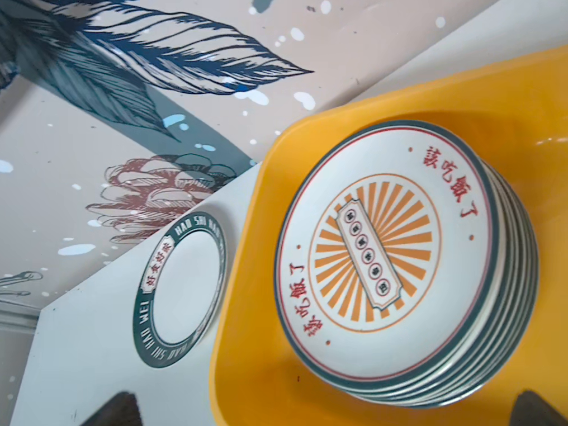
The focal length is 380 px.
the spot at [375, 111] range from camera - 29.0 cm
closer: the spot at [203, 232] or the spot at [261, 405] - The spot at [261, 405]
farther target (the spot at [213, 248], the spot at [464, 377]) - The spot at [213, 248]
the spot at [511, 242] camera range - 20.2 cm
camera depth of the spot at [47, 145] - 49.0 cm
